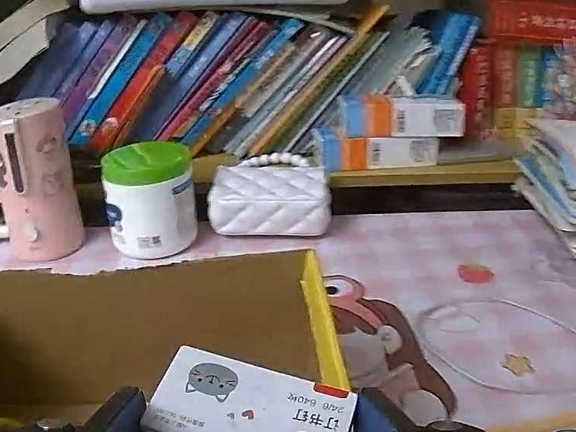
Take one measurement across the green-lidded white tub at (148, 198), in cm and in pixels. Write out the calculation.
Physical span ≈ 9.0 cm
Edges: (106, 205), (194, 196)
Apparent span = sqrt((194 - 106)^2 + (205 - 196)^2) = 88 px
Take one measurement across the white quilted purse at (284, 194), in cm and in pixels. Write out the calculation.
Physical span ≈ 12.6 cm
Edges: (208, 194), (330, 194)
Apparent span = 330 - 208 = 122 px
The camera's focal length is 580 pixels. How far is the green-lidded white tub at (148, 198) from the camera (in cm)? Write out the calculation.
Depth = focal length * physical span / apparent span = 580 * 9.0 / 88 = 59.3 cm
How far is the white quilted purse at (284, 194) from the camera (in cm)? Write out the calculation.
Depth = focal length * physical span / apparent span = 580 * 12.6 / 122 = 59.9 cm
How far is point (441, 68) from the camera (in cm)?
67.0
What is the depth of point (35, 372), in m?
0.385
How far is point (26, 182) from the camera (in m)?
0.554
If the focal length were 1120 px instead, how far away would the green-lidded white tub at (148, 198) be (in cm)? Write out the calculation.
Depth = focal length * physical span / apparent span = 1120 * 9.0 / 88 = 114.5 cm
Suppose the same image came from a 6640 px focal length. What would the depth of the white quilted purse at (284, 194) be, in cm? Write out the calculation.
Depth = focal length * physical span / apparent span = 6640 * 12.6 / 122 = 685.8 cm
